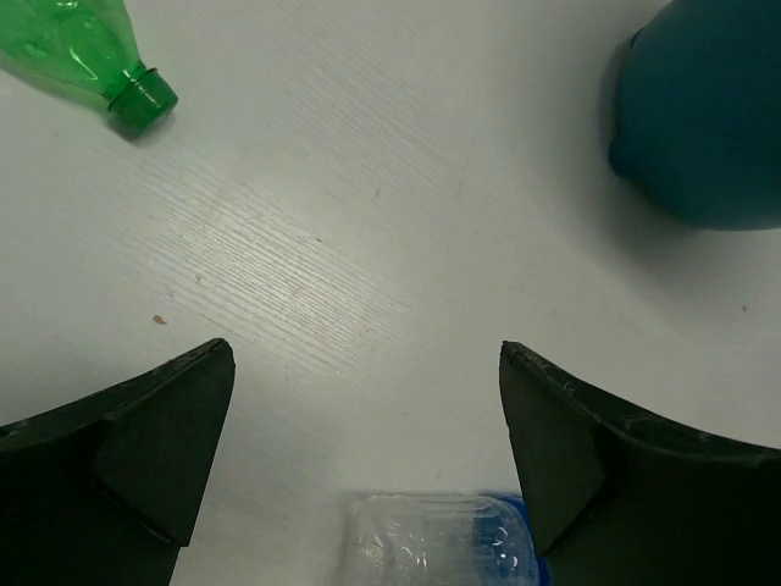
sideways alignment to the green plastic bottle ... 14.0 cm left
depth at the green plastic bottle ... 22.5 cm
